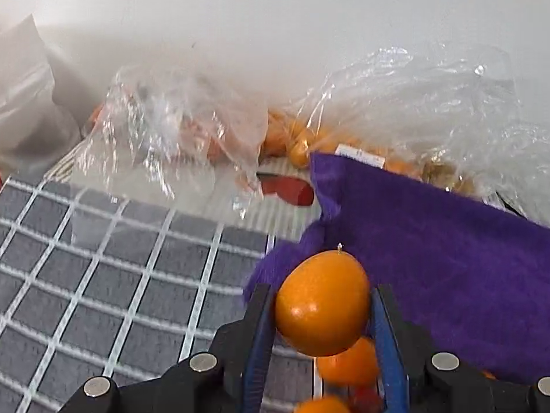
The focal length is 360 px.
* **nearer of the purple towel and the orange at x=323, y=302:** The orange.
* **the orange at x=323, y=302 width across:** 3 cm.
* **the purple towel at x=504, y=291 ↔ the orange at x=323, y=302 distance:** 27 cm.
